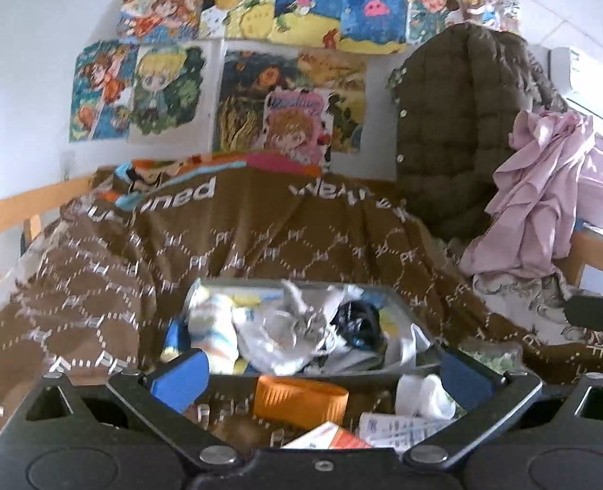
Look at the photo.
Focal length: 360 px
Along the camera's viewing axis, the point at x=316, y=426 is 331 millimeters out.
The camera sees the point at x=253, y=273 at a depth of 663 millimeters.
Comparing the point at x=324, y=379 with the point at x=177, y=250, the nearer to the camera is the point at x=324, y=379.
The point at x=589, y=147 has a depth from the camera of 611 millimeters.
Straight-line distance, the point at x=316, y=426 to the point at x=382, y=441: 69 millimeters.
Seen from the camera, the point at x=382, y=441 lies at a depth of 308 millimeters.
